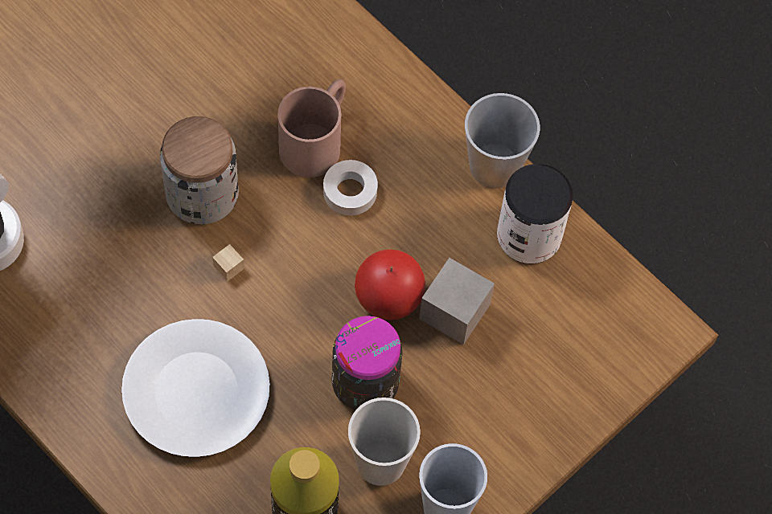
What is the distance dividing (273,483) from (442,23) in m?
1.26

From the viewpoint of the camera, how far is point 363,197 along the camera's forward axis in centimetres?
219.8

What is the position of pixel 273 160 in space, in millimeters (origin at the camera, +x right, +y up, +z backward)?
(-129, 112, -2235)

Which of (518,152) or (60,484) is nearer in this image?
(518,152)

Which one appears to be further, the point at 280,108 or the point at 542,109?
the point at 542,109

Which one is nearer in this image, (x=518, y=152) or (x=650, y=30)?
(x=518, y=152)

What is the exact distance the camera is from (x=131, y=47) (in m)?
2.29

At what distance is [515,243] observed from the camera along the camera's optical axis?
7.063ft

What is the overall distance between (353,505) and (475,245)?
33.8 centimetres

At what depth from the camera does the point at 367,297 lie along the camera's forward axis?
2108 millimetres

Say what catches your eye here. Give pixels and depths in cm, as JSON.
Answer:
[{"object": "bottle", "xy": [305, 483], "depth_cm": 192.6}, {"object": "cube", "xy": [456, 300], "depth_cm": 210.6}]

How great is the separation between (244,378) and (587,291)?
1.306ft

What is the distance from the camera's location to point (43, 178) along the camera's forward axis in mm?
2215

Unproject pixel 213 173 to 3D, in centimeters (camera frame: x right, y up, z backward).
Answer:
(-18.7, 9.0, -209.7)

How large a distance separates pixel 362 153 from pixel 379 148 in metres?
0.02

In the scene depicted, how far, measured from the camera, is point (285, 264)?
2.18 meters

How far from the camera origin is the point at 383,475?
2.03 metres

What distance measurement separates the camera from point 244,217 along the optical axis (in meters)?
2.20
